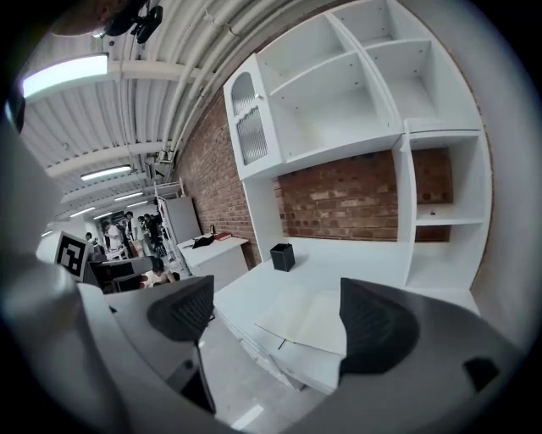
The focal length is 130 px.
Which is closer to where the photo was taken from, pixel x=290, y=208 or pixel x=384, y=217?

pixel x=384, y=217

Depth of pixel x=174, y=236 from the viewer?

2.050 m

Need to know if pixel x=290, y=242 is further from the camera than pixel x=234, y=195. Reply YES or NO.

NO

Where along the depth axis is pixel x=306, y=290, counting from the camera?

0.473 m

